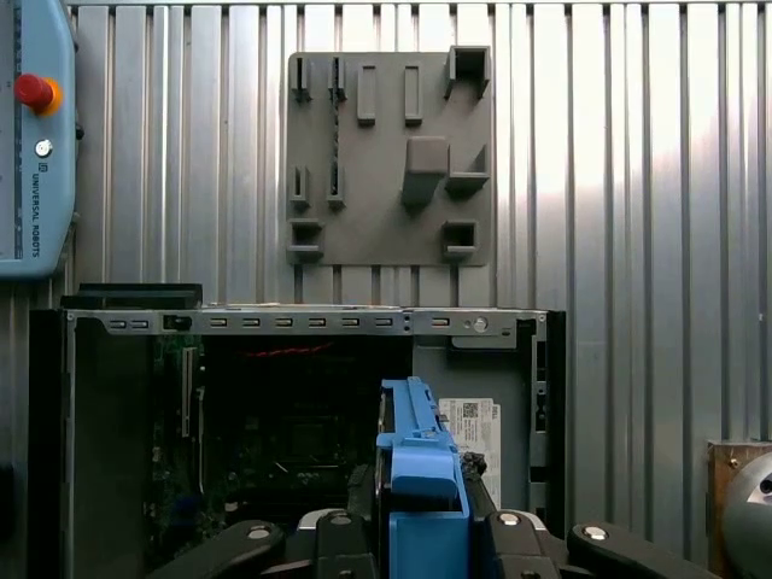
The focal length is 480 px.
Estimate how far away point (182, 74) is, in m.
0.493
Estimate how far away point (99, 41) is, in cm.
49.4
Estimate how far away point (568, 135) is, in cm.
48.9
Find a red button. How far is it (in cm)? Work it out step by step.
Position in the image: (33, 91)
Edges: (25, 104), (42, 79)
Apparent span = sqrt((42 - 25)^2 + (104 - 79)^2) = 30 px
Actual span: about 2.8 cm
Distance = focal length * actual span / apparent span = 480 * 2.8 / 30 = 44.8 cm
